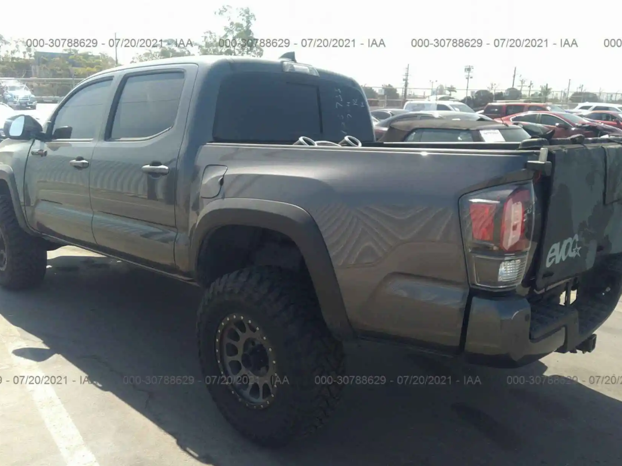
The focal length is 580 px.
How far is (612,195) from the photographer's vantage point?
2825mm

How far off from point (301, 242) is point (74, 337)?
254 centimetres

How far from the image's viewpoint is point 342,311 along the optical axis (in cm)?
263

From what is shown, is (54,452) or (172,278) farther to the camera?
(172,278)

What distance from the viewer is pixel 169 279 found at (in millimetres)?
5984

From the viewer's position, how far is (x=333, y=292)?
103 inches

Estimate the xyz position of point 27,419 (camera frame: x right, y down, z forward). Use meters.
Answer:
(-1.60, 1.06, 3.25)

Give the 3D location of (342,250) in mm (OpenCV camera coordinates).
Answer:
(141, 76, 2570)

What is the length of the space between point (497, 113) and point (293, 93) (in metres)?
19.5

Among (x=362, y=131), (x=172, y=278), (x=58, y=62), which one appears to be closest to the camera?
(x=172, y=278)

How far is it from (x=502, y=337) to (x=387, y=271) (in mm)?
532

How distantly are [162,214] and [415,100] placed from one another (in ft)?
83.3

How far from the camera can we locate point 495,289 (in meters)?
2.26

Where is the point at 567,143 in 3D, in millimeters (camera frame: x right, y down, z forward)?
(1206, -421, 2739)

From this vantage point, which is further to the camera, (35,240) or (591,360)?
(35,240)

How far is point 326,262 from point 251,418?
965 millimetres

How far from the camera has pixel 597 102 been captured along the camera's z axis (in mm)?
41151

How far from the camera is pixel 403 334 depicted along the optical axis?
250 centimetres

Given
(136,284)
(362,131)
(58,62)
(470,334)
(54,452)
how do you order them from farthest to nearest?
(58,62)
(136,284)
(362,131)
(54,452)
(470,334)

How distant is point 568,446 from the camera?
3.07m

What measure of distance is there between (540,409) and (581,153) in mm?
1677

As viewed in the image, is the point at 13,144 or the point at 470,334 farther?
the point at 13,144

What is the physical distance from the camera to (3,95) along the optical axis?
1072 inches
